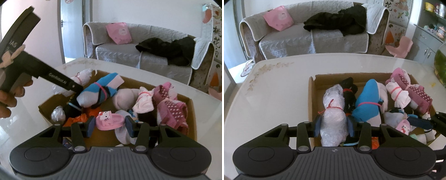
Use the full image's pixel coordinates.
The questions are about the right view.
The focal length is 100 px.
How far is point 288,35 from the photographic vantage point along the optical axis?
2.805 ft

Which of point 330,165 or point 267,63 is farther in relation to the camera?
point 267,63

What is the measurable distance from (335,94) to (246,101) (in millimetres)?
297

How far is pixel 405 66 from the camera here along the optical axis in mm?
415

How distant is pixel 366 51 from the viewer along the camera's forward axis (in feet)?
3.446

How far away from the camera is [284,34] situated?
87.8cm

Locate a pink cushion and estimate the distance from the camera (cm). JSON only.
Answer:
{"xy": [278, 18], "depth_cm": 88.4}

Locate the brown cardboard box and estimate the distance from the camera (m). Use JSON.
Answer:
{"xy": [311, 97], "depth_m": 0.204}

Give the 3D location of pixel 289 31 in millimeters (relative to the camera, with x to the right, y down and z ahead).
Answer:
(-495, -687, 911)

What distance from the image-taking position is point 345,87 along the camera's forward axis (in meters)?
0.230

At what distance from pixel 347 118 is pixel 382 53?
1509 millimetres

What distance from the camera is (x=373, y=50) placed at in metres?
1.094

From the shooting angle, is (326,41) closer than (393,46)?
Yes

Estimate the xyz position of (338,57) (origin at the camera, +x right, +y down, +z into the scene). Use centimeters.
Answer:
(1.4, -15.1, 40.4)

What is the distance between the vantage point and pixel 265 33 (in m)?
0.848

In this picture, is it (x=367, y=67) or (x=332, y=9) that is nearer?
(x=367, y=67)

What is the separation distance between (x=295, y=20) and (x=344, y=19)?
728 mm

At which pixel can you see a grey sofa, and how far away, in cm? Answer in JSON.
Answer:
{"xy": [310, 40], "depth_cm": 88.6}

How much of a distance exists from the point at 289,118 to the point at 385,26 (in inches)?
47.58

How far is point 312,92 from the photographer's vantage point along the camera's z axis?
0.218 meters
